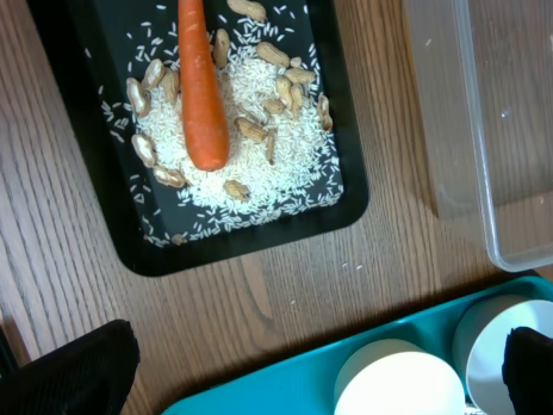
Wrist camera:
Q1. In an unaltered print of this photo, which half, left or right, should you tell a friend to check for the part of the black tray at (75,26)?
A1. left

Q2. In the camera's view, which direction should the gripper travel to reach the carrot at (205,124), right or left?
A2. left

